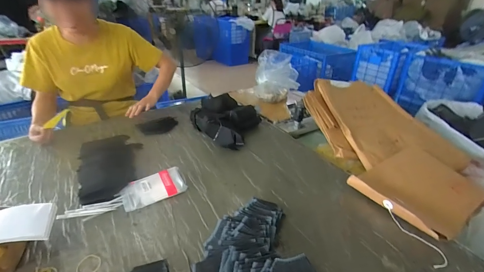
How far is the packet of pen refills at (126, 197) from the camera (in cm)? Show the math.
Edge pixels: (55, 219), (179, 172)
Actual size ≈ 36.9 cm
Apparent size = √((179 − 55)² + (219 − 172)²) = 133 px
Focal length ≈ 260 px
Distance from the camera = focal length × actual size / apparent size = 260 × 36.9 / 133 = 72.1 cm
